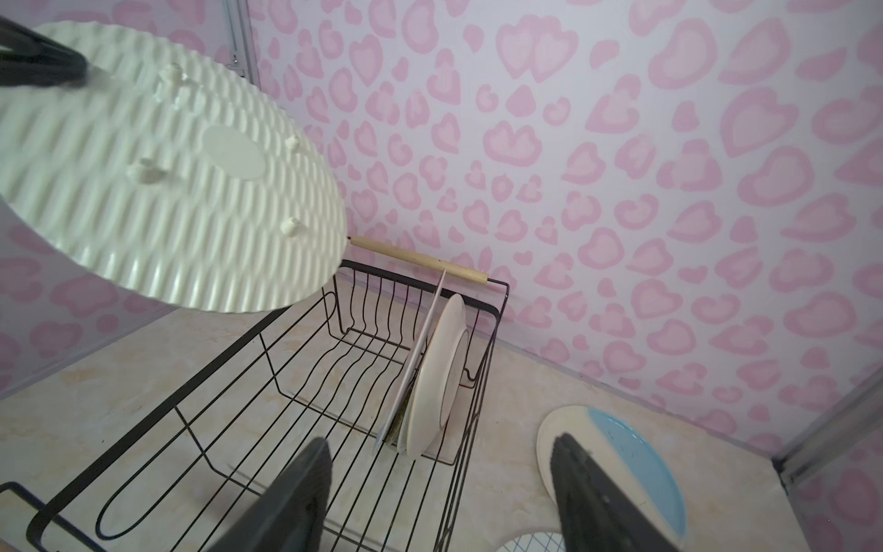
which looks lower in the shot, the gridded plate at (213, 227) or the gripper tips the gripper tips
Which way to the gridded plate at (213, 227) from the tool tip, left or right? left
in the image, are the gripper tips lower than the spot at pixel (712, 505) no
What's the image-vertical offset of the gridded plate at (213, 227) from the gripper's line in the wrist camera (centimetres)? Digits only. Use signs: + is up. +3.8
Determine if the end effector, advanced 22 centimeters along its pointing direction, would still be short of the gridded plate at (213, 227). no
